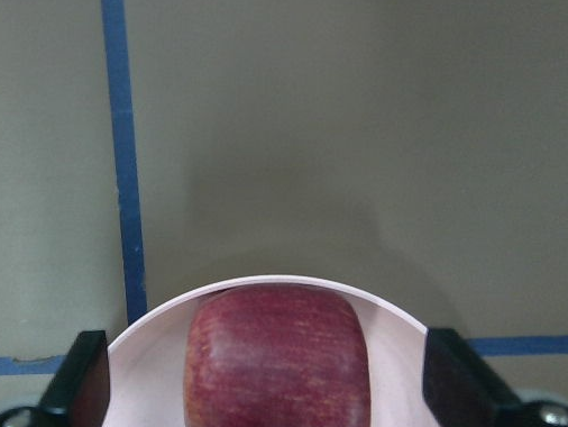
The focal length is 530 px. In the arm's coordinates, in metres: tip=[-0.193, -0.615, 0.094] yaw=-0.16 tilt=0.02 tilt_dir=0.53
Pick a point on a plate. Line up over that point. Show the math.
Plate: at (386, 314)
Where the gripper would land: (258, 304)
Error right in the image ≈ 0.057 m
Error up in the image ≈ -0.017 m
Image right, in the arm's axes = (cos(yaw), sin(yaw)) = (cos(-0.16), sin(-0.16)) = (0.987, -0.159)
Image up, in the arm's axes = (-sin(yaw), cos(yaw)) = (0.159, 0.987)
Move = error right × image right + error up × image up = 0.057 × (0.987, -0.159) + (-0.017) × (0.159, 0.987) = (0.054, -0.026) m
Goal = tip + move = (-0.193, -0.615) + (0.054, -0.026) = (-0.139, -0.641) m
Distance to move = √(0.054² + (-0.026)²) = 0.060 m
Lined up already (within 0.02 m)? 0.060 ≥ 0.02, so no
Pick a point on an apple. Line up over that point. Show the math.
Apple: at (275, 383)
Where the gripper would land: (258, 304)
Error right in the image ≈ 0.004 m
Error up in the image ≈ -0.022 m
Image right, in the arm's axes = (cos(yaw), sin(yaw)) = (cos(-0.16), sin(-0.16)) = (0.987, -0.159)
Image up, in the arm's axes = (-sin(yaw), cos(yaw)) = (0.159, 0.987)
Move = error right × image right + error up × image up = 0.004 × (0.987, -0.159) + (-0.022) × (0.159, 0.987) = (0.000, -0.022) m
Goal = tip + move = (-0.193, -0.615) + (0.000, -0.022) = (-0.193, -0.637) m
Distance to move = √(0.000² + (-0.022)²) = 0.022 m
Lined up already (within 0.02 m)? 0.022 ≥ 0.02, so no
